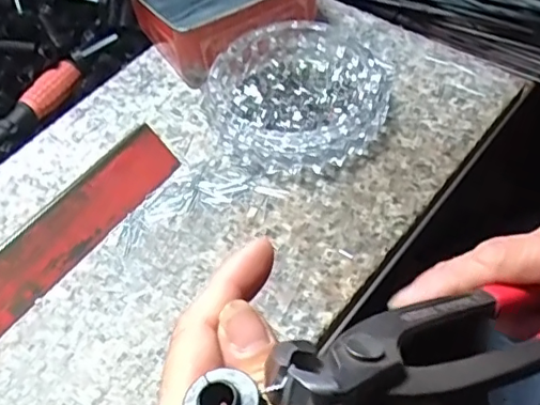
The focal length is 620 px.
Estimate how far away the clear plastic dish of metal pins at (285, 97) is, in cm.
43.0
